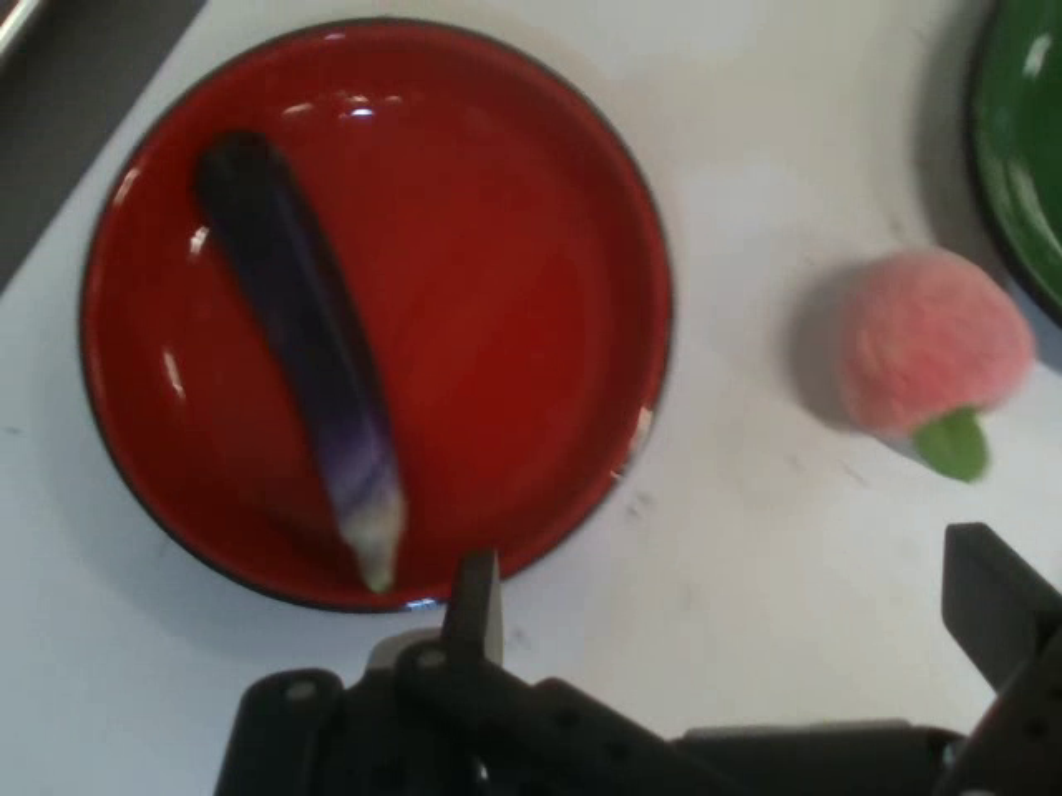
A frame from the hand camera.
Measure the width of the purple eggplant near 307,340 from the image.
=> 3.7 cm
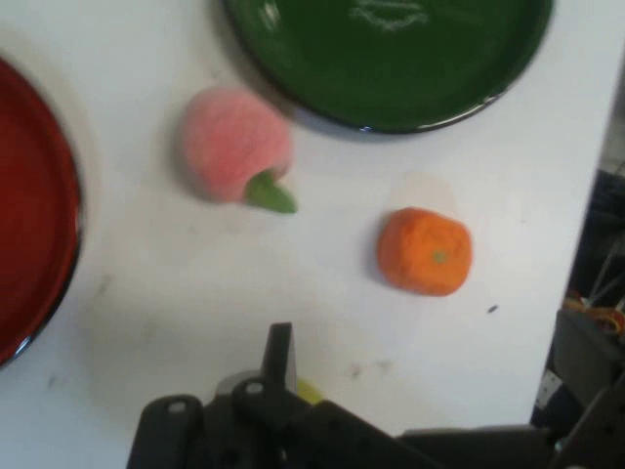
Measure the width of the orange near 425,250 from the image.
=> 6.4 cm
